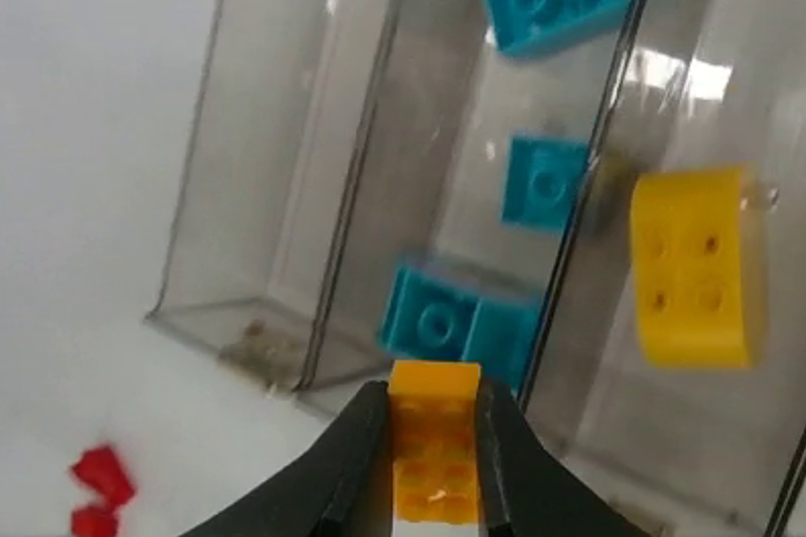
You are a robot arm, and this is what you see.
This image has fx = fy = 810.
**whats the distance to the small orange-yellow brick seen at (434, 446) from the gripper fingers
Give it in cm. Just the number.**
0.9

